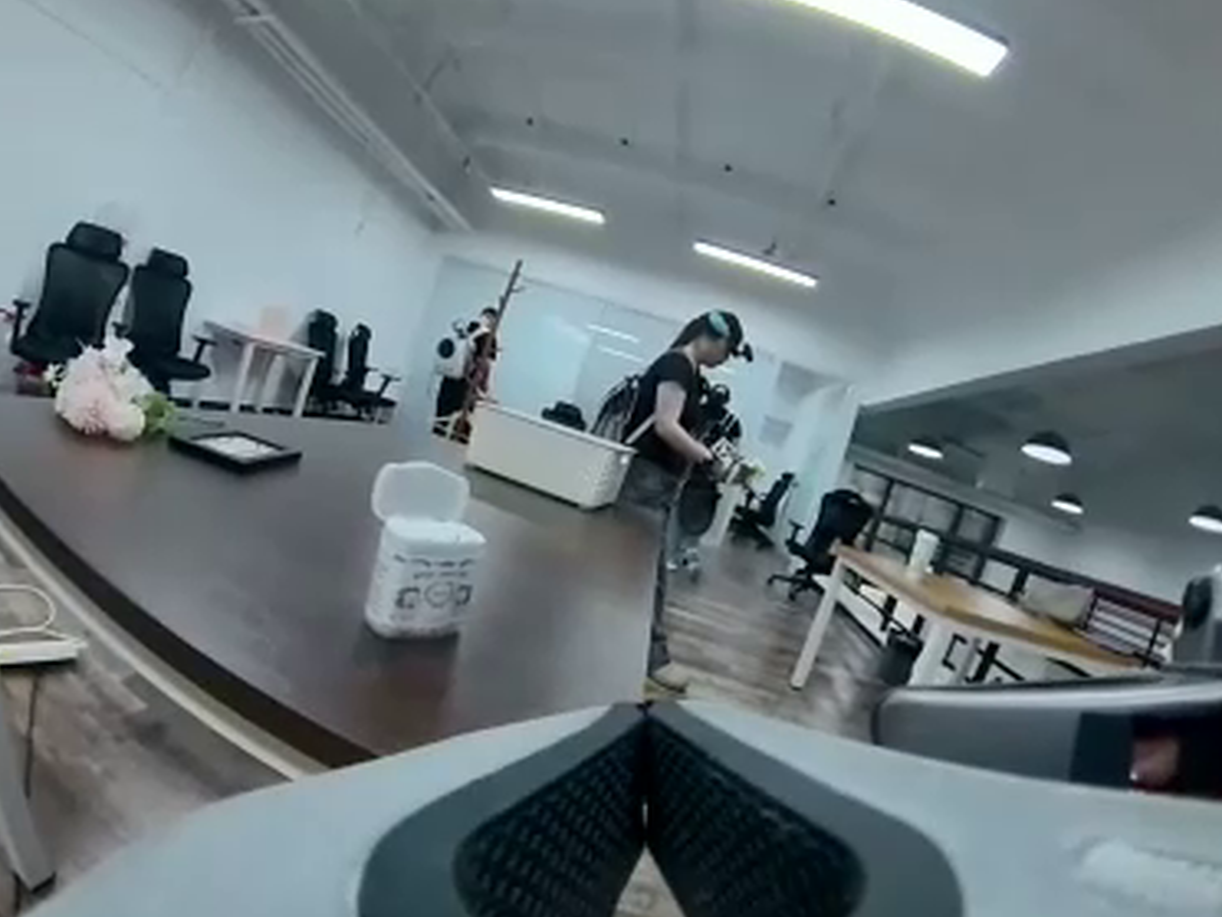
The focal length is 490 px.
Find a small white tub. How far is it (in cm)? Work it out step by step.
Position in the image: (425, 566)
Edge pixels: (376, 548), (484, 555)
Apparent size = √((484 − 376)² + (555 − 548)²) = 108 px
True size ≈ 7.4 cm
Depth = focal length × true size ÷ apparent size = 490 × 7.4 ÷ 108 = 33.6 cm
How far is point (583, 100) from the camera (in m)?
3.847
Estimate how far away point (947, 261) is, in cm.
425.5
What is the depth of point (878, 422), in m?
5.357
